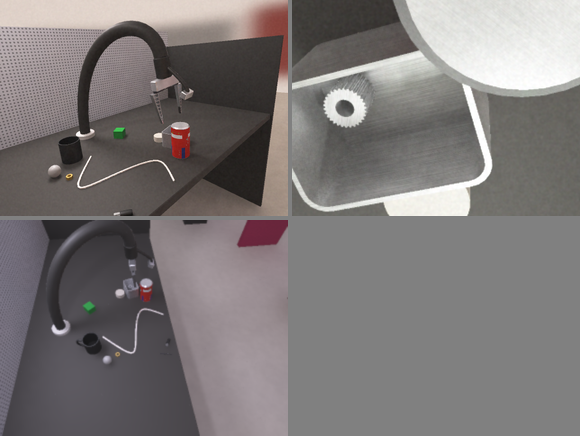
Judging by depth only, is the cylinder near <430, 212> nearer to the viewer than the gear near <353, 92>? Yes or no?
Answer: No
how far away is the bin near <394, 133> from the camera in this shot
Tell me briefly.
Answer: Around 10.1 in.
Identify the one closer to the camera: the point at <315, 60> or the point at <473, 9>. Tell me briefly.
Answer: Pretty sure it's the point at <473, 9>.
I need to know which of the point at <438, 139> and the point at <413, 185> is farther from the camera. Tell me briefly.
Answer: Farther: the point at <438, 139>
Find the depth of the point at <372, 191>. Tell me briefly.
Answer: 8.4 in.
